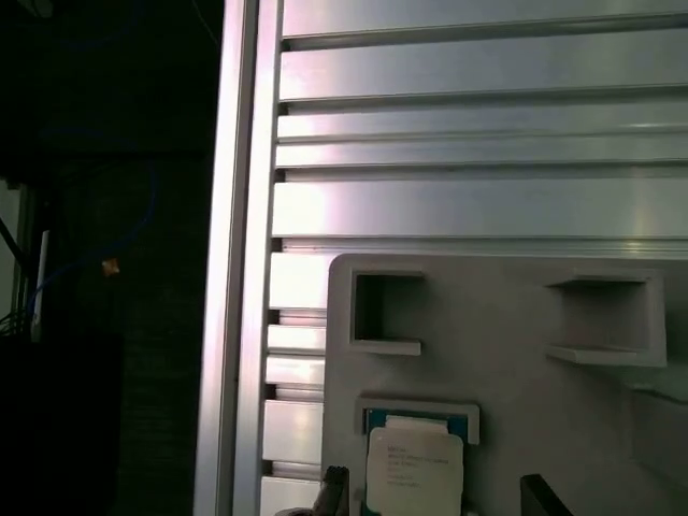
Distance, the cpu at (414, 461) to the fixture at (493, 376)? Round it. Write numbers in words.
six centimetres
If I'm looking through this camera, how far away is the fixture at (493, 376)? Round it. Write numbers in words.
twenty-one centimetres
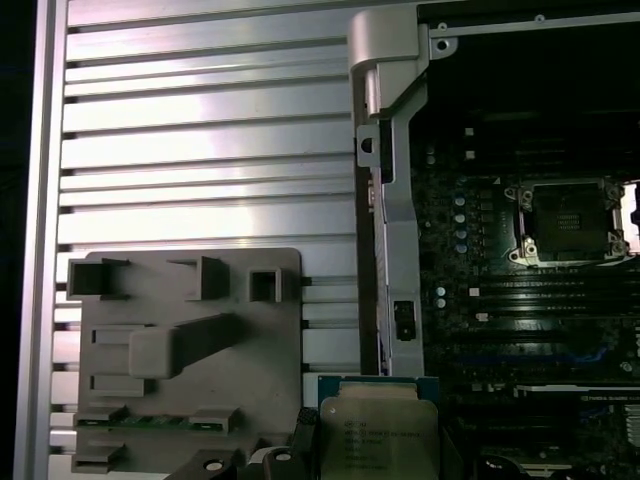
Distance, the cpu at (378, 435) to the grey plastic fixture at (180, 339)? Round it. Write numbers in words.
sixteen centimetres
If I'm looking through this camera, how far away is the cpu at (378, 435)? Round it. Write numbers in words.
thirteen centimetres
